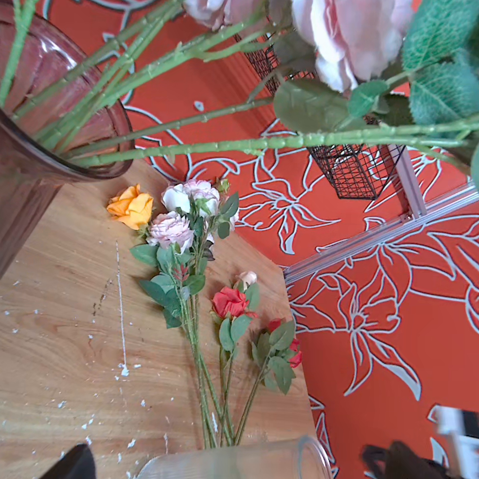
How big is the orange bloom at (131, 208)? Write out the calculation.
True size ~ 5.4 cm
Opposite edges: (119, 221), (147, 193)
Size in the image = sqrt((147 - 119)**2 + (221 - 193)**2) = 40 px
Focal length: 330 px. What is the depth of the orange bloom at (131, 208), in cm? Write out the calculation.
Distance = focal length * true size / size in the image = 330 * 5.4 / 40 = 44.6 cm
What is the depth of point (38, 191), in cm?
20.2
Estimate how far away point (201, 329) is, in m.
0.56
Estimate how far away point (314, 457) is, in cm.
30.2
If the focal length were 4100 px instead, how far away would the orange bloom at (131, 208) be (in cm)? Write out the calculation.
Distance = focal length * true size / size in the image = 4100 * 5.4 / 40 = 553.5 cm
